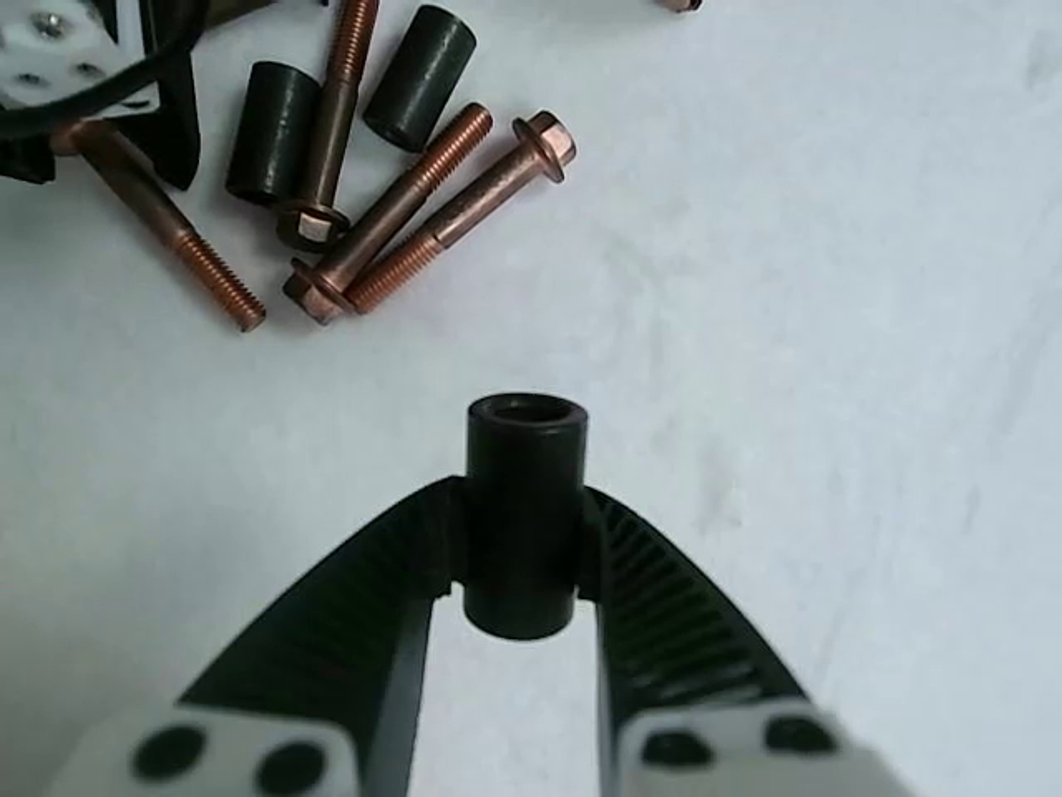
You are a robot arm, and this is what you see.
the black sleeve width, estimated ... 2.1 cm
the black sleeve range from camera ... 12.5 cm
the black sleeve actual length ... 4.4 cm
